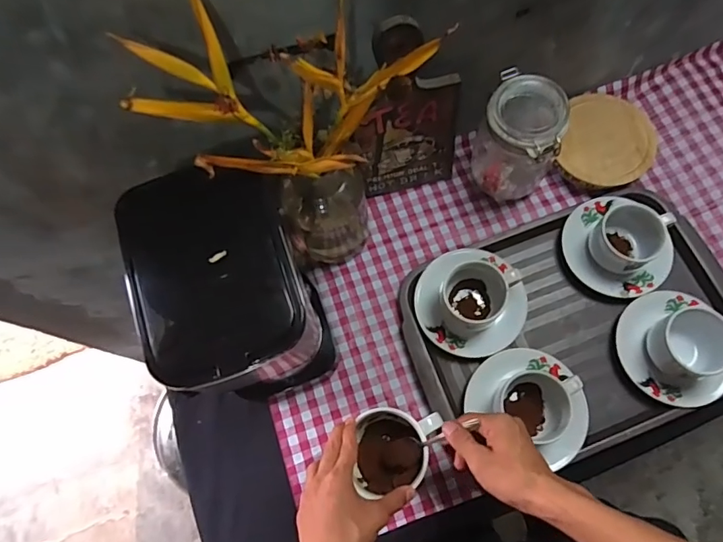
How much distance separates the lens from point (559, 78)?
608 millimetres

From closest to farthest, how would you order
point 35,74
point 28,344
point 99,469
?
point 35,74, point 99,469, point 28,344

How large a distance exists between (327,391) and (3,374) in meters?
1.40

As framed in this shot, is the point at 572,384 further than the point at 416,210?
No

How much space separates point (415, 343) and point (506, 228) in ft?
0.71

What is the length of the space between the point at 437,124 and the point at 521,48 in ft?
0.44

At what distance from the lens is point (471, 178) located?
0.69m

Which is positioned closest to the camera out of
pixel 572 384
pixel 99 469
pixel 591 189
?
pixel 572 384

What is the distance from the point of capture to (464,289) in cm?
62.9

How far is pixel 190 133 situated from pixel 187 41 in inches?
4.62

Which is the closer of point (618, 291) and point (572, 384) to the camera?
point (572, 384)

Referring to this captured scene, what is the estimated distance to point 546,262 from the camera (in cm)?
64.8

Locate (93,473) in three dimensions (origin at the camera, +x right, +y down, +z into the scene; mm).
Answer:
(-656, 501, 1230)

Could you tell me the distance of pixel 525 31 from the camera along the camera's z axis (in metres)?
0.54

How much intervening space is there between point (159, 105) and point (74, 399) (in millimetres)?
1150

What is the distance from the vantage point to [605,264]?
61.4cm

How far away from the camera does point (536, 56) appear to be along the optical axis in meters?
0.58

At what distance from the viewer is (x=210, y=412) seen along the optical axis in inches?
24.30

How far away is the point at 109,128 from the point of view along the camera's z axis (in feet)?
1.69

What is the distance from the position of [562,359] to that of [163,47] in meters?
0.57

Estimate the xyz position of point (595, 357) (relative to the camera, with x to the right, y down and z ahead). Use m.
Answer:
(0.309, 0.114, 0.602)

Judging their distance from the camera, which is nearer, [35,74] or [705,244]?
[35,74]

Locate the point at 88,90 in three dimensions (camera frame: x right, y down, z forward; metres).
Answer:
(-0.254, -0.169, 0.467)
